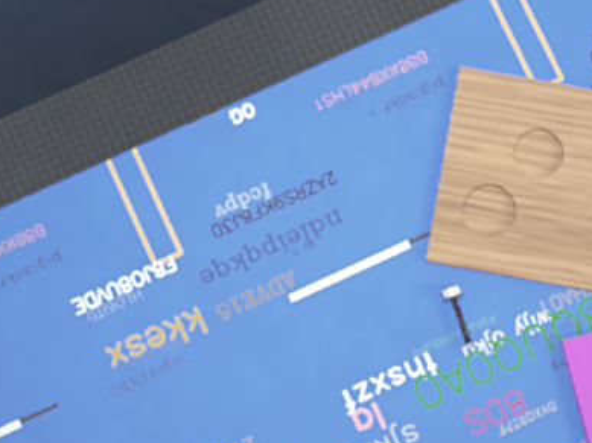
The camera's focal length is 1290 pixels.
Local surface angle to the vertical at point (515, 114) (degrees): 90°
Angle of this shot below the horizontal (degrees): 81°
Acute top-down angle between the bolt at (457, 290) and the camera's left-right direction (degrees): 72°
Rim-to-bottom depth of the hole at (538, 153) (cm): 0.7 centimeters
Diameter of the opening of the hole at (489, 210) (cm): 5.0 centimeters
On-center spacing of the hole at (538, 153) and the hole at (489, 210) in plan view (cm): 7.1 centimeters
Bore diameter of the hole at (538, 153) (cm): 4.7 centimeters
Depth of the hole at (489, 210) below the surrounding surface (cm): 0.7 centimeters
